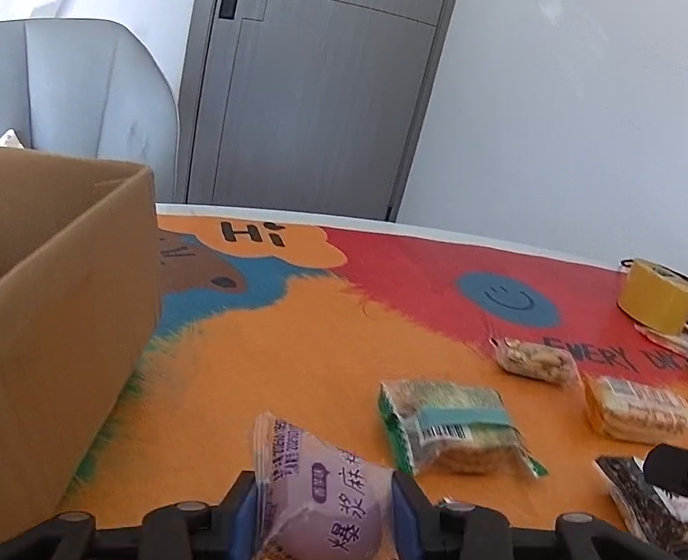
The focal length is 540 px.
Q: For my depth test, please say which of the purple snack pack and the spot at (525, 229) is the farther object.
A: the spot at (525, 229)
Q: Where in the image can you see a grey chair?
A: (39, 91)
Q: Which one is less deep in the scene, the spot at (534, 77) or the grey door at (326, 40)?
A: the spot at (534, 77)
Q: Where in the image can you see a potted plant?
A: not visible
